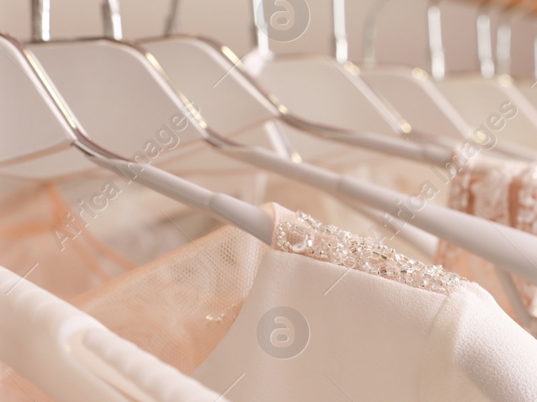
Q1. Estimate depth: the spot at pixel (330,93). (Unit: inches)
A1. roughly 26.0 in

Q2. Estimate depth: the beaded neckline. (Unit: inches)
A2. roughly 17.6 in

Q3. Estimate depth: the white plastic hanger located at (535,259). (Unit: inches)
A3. roughly 18.9 in

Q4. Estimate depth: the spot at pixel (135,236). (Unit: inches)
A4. roughly 22.9 in

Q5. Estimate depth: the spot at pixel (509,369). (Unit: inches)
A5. roughly 16.2 in

